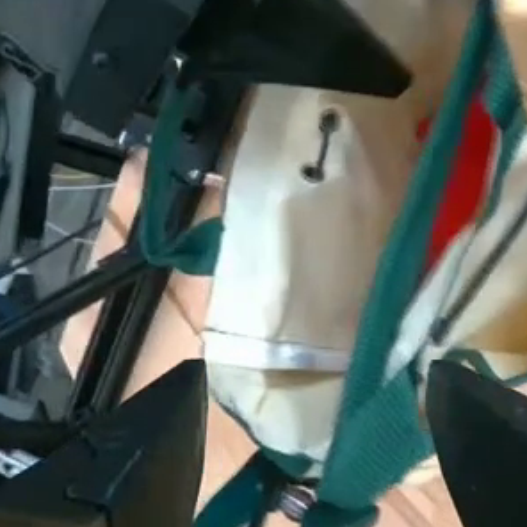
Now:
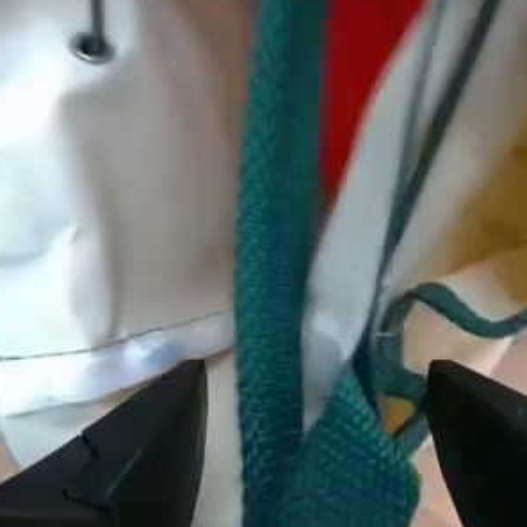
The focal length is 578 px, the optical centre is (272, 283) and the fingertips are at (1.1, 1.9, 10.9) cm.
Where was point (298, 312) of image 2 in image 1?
[390, 340]
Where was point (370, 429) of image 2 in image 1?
[414, 400]
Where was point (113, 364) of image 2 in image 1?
[273, 352]
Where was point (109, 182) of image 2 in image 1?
[299, 249]
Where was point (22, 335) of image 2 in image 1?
[230, 320]
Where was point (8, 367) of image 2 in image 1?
[217, 336]
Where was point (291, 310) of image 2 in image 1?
[386, 339]
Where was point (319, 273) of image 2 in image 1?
[406, 322]
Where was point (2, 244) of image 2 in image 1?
[234, 270]
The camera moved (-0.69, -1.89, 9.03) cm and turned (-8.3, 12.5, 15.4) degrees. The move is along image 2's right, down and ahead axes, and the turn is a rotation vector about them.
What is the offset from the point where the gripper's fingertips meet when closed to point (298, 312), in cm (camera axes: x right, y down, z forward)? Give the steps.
Match in image 1: (390, 340)
Lens distortion: small
Corrected for the turn = (390, 340) rotated by (8.3, -12.5, -15.4) degrees = (263, 240)
Shift in y = 240 − 312 = -72 px
Pixels from centre = 240 − 283 = -43 px
Depth = (focal length × move down − pixels from centre × move ahead) ÷ shift = (578 × (-1.89) − (-43) × 9.03) ÷ (-72) = (-1092.42 − (-388.29)) ÷ (-72) = -704.13 ÷ (-72) = 9.8 cm
Right of the camera = (x − centre x) × depth ÷ focal length = (298 − 272) × 9.8 ÷ 578 = 0.4 cm
Down from the camera = (y − centre y) × depth ÷ focal length = (312 − 283) × 9.8 ÷ 578 = 0.5 cm
From the fingertips = (right, down, depth) − fingertips = (0.4, 0.5, 9.8) − (1.1, 1.9, 10.9) = (-0.7, -1.4, -1.1) cm
If I closed now, would that point be between the fingertips? maybe
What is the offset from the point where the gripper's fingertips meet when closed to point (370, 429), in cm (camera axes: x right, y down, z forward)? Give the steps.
Match in image 1: (414, 400)
Lens distortion: small
Corrected for the turn = (414, 400) rotated by (8.3, -12.5, -15.4) degrees = (299, 290)
Shift in y = 290 − 429 = -139 px
Pixels from centre = 290 − 283 = 7 px
Depth = (focal length × move down − pixels from centre × move ahead) ÷ shift = (578 × (-1.89) − 7 × 9.03) ÷ (-139) = (-1092.42 − 63.21) ÷ (-139) = -1155.63 ÷ (-139) = 8.3 cm
Right of the camera = (x − centre x) × depth ÷ focal length = (370 − 272) × 8.3 ÷ 578 = 1.4 cm
Down from the camera = (y − centre y) × depth ÷ focal length = (429 − 283) × 8.3 ÷ 578 = 2.1 cm
From the fingertips = (right, down, depth) − fingertips = (1.4, 2.1, 8.3) − (1.1, 1.9, 10.9) = (0.3, 0.2, -2.6) cm
If I closed now, would that point be between the fingertips? maybe
